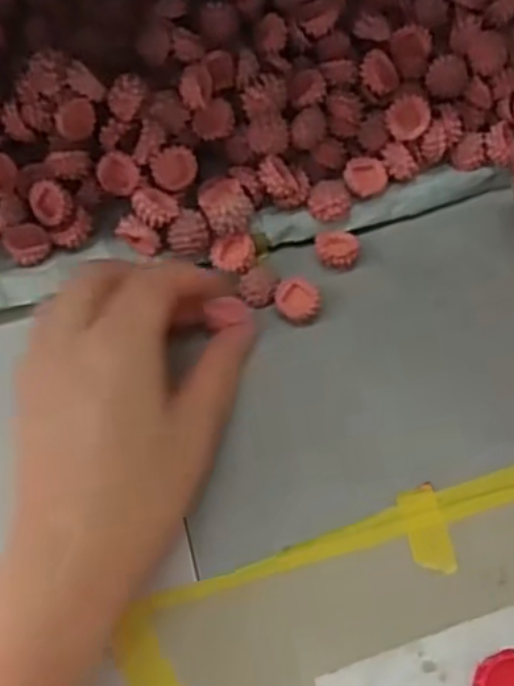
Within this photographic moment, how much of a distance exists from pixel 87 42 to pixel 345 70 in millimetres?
124

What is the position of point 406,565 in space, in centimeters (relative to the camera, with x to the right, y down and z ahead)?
(5.5, 8.1, 28.4)

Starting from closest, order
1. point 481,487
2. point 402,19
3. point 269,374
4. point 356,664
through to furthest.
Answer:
point 356,664, point 481,487, point 269,374, point 402,19

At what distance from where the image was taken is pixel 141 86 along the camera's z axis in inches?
14.02

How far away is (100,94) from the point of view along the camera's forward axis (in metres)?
0.36

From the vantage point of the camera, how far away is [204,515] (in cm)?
30.8

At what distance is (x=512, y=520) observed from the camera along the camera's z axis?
0.29 metres

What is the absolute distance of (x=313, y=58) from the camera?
37.9cm

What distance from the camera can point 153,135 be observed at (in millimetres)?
350

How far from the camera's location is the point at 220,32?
0.38 metres

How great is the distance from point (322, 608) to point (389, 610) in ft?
0.08

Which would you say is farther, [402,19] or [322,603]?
[402,19]

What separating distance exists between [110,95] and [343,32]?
116mm

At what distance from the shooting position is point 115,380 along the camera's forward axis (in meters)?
0.28

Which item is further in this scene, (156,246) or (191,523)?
(156,246)

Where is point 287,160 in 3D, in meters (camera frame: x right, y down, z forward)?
(0.015, -0.085, 0.365)

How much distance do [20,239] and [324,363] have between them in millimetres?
147

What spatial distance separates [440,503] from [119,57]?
0.820 ft

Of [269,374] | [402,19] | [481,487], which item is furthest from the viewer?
[402,19]

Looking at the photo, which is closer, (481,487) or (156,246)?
(481,487)

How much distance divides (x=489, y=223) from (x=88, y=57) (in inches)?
8.02

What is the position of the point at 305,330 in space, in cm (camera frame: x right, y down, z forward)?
(2.1, -0.6, 34.8)

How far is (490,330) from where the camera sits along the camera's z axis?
34.6cm
